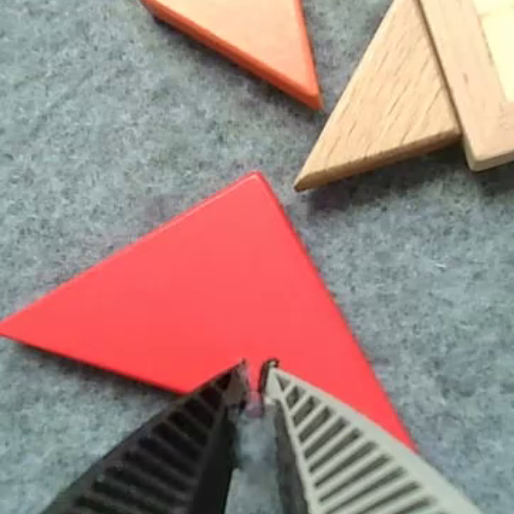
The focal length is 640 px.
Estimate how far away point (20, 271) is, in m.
0.15
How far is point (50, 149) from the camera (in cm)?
14.9
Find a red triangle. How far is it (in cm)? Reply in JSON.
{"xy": [203, 291], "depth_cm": 13.1}
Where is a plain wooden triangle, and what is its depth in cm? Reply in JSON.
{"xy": [385, 97], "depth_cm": 12.8}
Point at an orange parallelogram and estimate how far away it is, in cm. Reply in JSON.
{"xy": [226, 6], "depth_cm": 13.4}
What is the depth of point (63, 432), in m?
0.14
